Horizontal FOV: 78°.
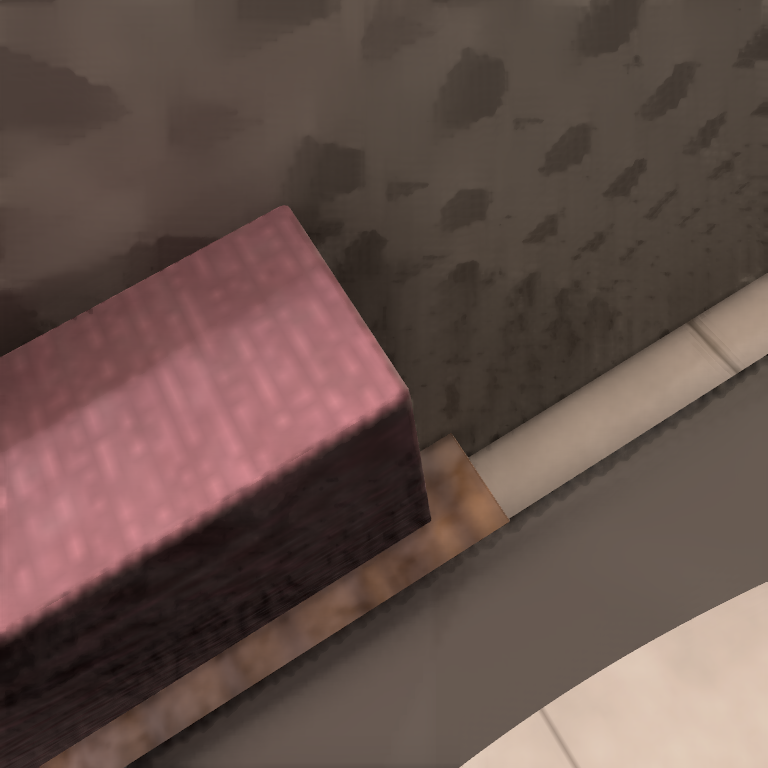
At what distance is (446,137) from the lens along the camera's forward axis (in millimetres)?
107

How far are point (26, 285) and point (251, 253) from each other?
0.04 m

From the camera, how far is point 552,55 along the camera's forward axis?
104 millimetres

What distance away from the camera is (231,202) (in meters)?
0.09

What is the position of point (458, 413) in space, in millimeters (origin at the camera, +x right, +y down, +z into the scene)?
(53, 21, 341)

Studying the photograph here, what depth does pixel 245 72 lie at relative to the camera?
0.07 metres

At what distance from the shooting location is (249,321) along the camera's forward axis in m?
0.09

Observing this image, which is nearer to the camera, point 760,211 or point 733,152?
point 733,152

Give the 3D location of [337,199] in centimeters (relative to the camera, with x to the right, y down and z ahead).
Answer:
(-1.0, -4.1, 10.6)

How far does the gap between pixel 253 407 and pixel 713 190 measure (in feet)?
0.84

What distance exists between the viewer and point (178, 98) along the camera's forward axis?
7.1 cm

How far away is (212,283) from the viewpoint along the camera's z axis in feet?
0.31

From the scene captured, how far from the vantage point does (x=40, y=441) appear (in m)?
0.09

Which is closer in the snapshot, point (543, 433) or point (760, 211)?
point (760, 211)

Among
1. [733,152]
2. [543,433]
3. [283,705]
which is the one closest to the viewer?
[283,705]

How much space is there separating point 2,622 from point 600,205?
0.673 feet

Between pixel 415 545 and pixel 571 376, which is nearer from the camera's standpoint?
pixel 415 545

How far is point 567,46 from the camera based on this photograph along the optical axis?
0.341ft

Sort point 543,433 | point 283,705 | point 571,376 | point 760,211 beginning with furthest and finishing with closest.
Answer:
1. point 543,433
2. point 571,376
3. point 760,211
4. point 283,705

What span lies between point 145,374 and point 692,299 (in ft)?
1.69

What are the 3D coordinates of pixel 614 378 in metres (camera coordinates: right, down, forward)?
(0.276, -0.007, 0.568)

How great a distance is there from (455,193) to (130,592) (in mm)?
118

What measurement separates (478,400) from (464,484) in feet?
0.24
